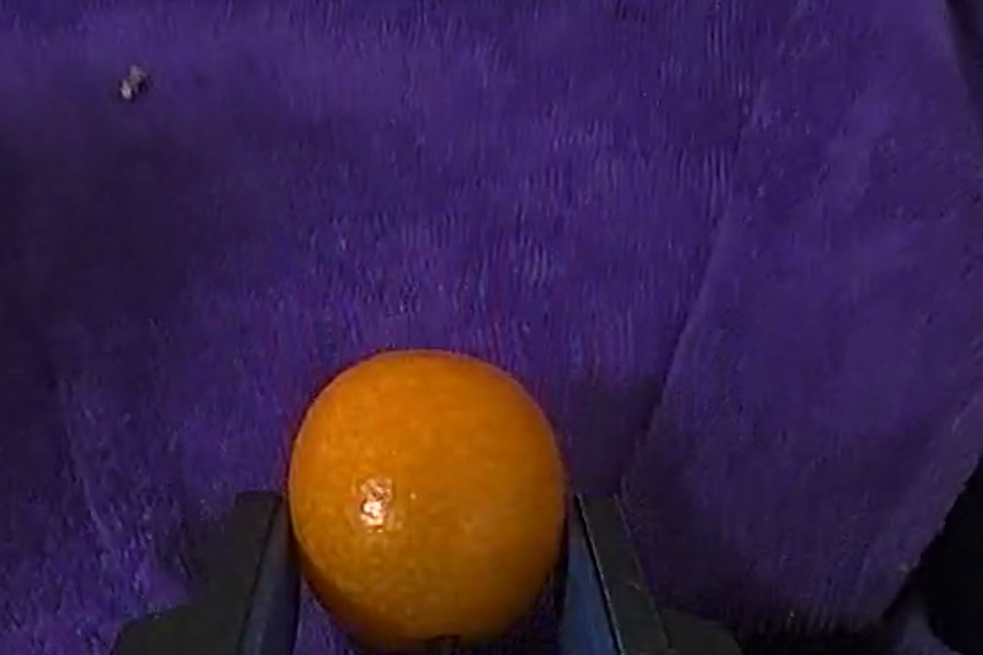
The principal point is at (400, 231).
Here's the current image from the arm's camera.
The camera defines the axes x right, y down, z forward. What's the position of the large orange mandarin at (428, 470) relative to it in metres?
[0.000, 0.022, 0.109]

